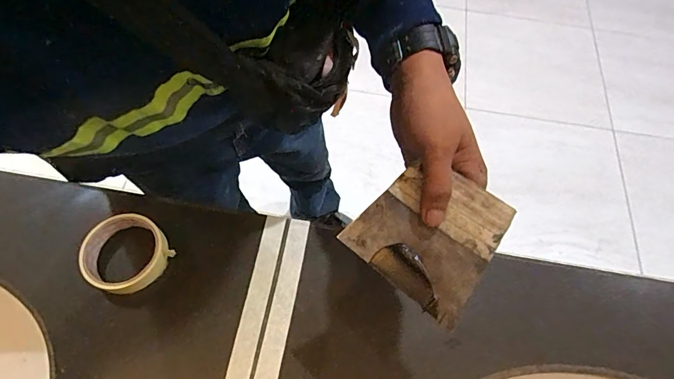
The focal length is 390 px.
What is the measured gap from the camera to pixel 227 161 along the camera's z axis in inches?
27.68

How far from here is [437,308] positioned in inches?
11.63

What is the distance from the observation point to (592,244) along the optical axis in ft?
4.52

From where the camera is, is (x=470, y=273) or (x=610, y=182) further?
(x=610, y=182)

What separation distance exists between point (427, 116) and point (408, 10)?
0.11 metres

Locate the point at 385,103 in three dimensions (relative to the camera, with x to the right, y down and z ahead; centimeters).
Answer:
(19.1, -33.9, 155.1)

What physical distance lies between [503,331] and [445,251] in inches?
7.95

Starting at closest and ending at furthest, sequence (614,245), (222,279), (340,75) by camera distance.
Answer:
(340,75)
(222,279)
(614,245)

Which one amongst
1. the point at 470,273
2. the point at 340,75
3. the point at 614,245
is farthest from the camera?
the point at 614,245

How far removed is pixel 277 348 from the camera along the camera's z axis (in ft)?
1.40

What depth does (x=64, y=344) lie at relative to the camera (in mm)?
422

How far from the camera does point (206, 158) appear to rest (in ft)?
2.17

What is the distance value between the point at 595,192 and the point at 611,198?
0.07m

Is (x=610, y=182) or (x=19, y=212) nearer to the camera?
(x=19, y=212)

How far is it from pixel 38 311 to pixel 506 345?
52.0 cm

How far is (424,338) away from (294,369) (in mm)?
148

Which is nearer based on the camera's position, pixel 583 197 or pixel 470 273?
pixel 470 273

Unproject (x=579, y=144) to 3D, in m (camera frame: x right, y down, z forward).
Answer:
(0.941, -0.173, 1.522)

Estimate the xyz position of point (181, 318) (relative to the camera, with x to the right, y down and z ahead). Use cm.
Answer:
(-17.3, 14.4, 43.8)

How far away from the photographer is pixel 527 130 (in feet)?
5.36

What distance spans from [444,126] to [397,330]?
0.26 metres

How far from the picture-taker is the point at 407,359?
434 mm

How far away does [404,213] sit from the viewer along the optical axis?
1.033ft
